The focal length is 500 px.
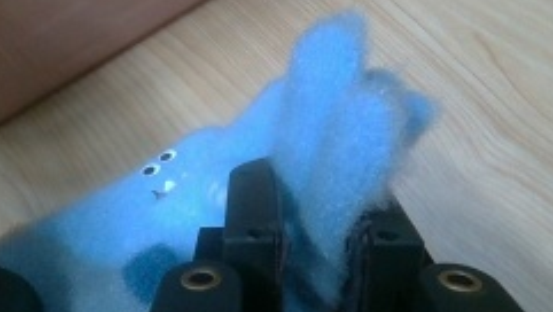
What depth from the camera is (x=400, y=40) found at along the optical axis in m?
0.242

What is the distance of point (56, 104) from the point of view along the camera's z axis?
0.257m

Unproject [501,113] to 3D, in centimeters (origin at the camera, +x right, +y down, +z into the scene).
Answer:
(9.3, -1.7, 21.2)

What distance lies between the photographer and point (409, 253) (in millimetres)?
75

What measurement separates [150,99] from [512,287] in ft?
0.585

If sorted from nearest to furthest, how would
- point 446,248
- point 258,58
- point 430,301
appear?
point 430,301 < point 446,248 < point 258,58

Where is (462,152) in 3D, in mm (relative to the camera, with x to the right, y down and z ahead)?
(75, -1, 206)

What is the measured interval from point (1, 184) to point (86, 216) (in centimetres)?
14.5

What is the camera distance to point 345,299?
0.279 ft

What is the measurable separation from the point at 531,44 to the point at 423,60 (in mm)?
47

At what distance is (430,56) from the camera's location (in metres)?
0.234

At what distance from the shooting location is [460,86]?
0.223m

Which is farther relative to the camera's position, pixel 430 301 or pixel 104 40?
pixel 104 40

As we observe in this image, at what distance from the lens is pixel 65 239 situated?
0.113 m

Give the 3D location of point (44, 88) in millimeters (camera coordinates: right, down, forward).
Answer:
(-119, -35, 253)

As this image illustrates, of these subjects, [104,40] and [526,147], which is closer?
[526,147]

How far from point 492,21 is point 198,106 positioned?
0.143m

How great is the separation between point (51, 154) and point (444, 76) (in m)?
0.188

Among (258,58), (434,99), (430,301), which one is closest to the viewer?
(430,301)

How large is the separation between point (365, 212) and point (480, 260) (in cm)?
11.6

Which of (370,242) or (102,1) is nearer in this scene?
(370,242)

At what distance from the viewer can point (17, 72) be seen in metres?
0.237

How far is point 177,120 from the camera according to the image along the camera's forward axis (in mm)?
238
